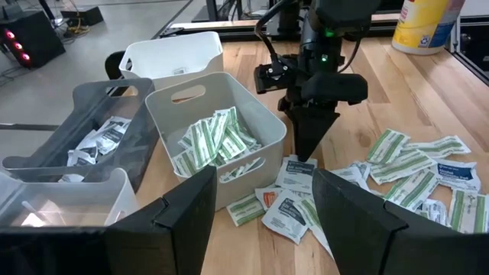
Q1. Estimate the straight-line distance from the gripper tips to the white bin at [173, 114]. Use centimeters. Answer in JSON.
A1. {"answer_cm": 33.2}

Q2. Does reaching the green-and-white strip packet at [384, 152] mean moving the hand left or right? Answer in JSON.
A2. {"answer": "right"}

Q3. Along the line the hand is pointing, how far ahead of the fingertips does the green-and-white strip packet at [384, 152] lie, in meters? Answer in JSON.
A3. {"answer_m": 0.229}

